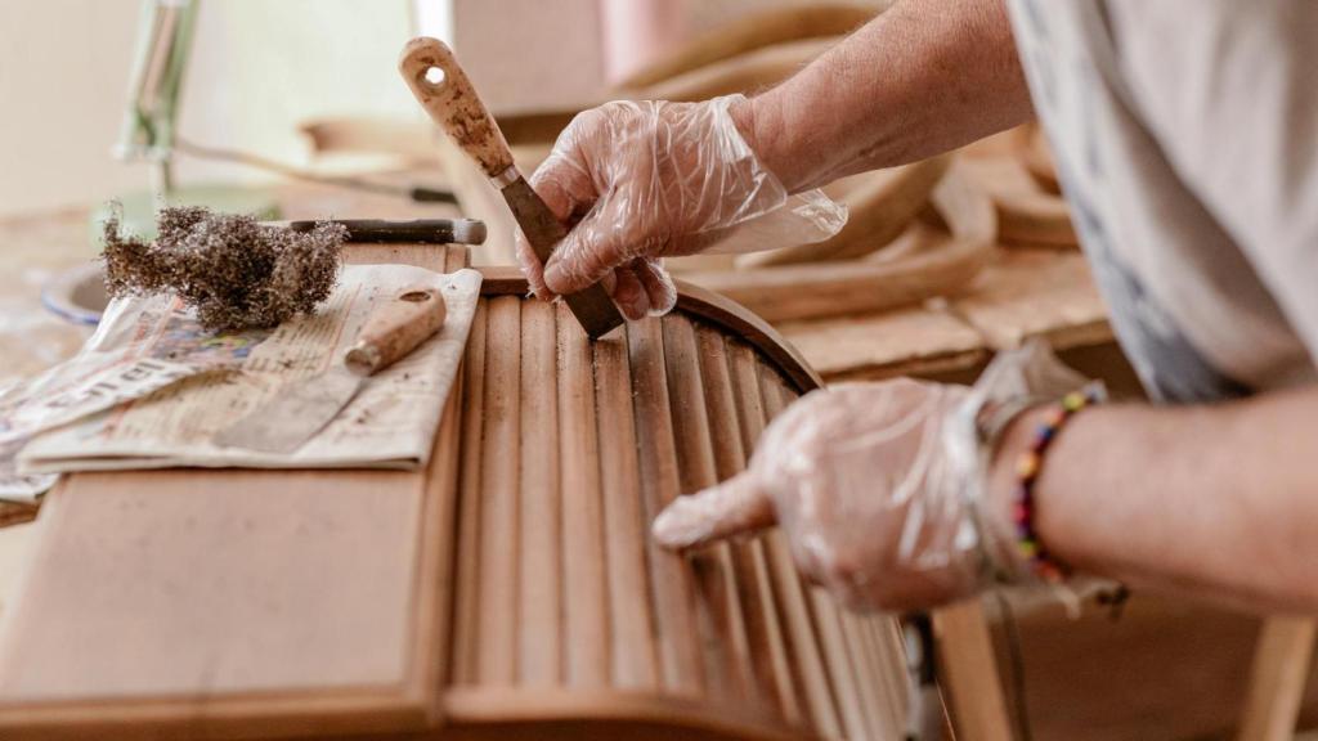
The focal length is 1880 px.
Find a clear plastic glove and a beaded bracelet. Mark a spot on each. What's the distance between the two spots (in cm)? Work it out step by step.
Clear plastic glove: pixel (857, 495), depth ~ 91.7 cm
Beaded bracelet: pixel (1032, 477), depth ~ 89.4 cm
Offset in the image plane ~ 8.1 cm
Depth offset = 91.7 - 89.4 = 2.3 cm
Straight-line distance = sqrt(offset in the image plane**2 + depth offset**2) = sqrt(8.1**2 + 2.3**2) = 8.4 cm
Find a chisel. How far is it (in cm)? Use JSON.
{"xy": [496, 162], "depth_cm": 112.9}
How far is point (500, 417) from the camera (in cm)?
104.1
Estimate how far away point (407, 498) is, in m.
0.938
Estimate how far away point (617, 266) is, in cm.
118.8
